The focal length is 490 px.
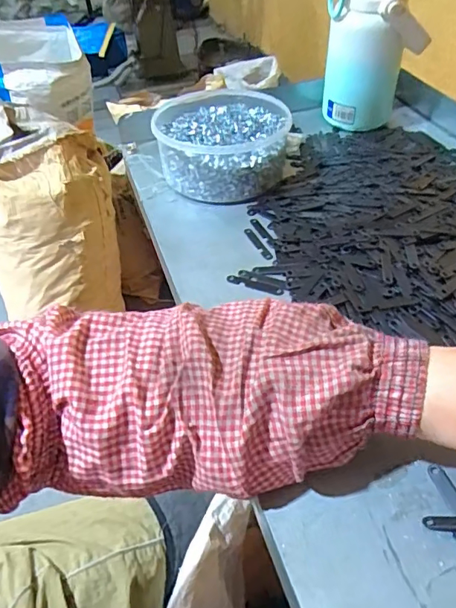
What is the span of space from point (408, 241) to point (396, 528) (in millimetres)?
251

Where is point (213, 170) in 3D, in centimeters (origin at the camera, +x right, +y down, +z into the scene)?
(-1.5, -13.7, 49.7)

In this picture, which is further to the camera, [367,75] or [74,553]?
[367,75]

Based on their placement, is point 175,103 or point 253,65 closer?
point 175,103

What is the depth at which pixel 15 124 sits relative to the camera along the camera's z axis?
1267 mm

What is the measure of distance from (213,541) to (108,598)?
0.393ft

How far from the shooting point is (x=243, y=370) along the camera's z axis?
27.3cm

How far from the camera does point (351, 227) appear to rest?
0.46 m

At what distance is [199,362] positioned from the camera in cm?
27.4

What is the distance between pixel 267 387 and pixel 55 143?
1032mm

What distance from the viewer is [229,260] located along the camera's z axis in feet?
1.49

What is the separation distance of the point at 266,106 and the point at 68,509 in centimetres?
51.2

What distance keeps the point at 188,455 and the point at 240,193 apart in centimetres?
31.5

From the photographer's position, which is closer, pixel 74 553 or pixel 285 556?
pixel 285 556

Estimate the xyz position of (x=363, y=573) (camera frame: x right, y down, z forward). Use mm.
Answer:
(73, 144, 264)

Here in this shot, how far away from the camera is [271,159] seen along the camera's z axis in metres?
0.51

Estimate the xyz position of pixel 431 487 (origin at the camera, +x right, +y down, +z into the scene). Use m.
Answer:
(0.123, 0.110, 0.294)

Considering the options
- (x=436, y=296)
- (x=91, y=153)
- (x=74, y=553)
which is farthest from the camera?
(x=91, y=153)

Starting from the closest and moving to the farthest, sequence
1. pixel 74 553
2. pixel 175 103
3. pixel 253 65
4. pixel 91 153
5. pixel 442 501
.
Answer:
pixel 442 501, pixel 74 553, pixel 175 103, pixel 91 153, pixel 253 65

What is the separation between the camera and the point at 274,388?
252 millimetres

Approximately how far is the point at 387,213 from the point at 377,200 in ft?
0.08

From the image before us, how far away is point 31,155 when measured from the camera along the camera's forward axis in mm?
1113

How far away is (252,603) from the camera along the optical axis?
0.96 meters
